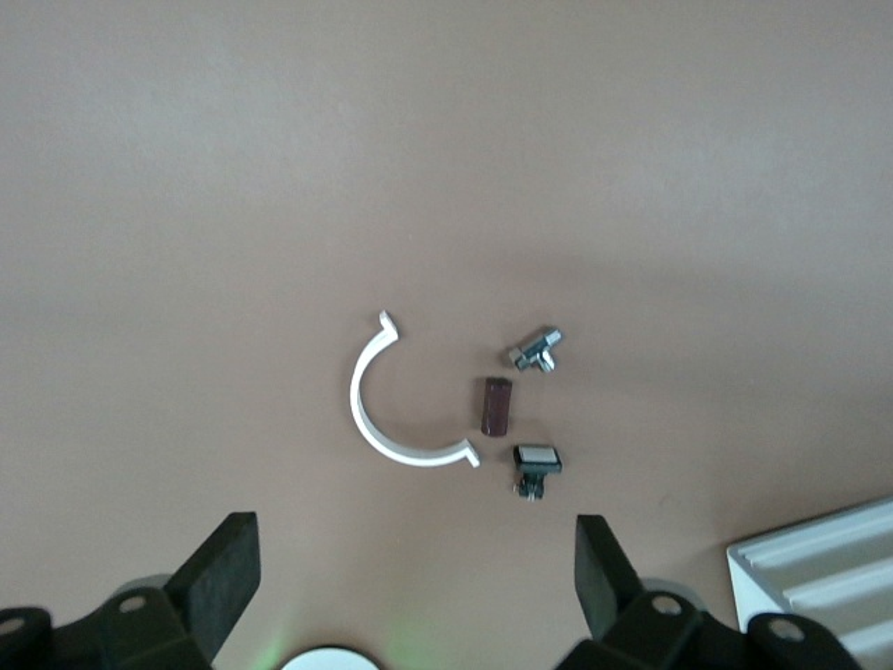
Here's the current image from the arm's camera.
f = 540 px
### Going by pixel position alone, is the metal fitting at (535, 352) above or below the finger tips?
above

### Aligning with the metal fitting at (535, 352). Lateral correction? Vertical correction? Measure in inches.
right: 3.9 in, up: 0.5 in

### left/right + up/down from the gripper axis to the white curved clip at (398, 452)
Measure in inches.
left: 1.9 in, down: 4.0 in

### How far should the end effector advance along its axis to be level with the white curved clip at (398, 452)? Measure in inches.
17.1 in

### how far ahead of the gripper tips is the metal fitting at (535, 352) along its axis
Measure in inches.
16.4 in

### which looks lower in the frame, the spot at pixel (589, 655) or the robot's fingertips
the spot at pixel (589, 655)

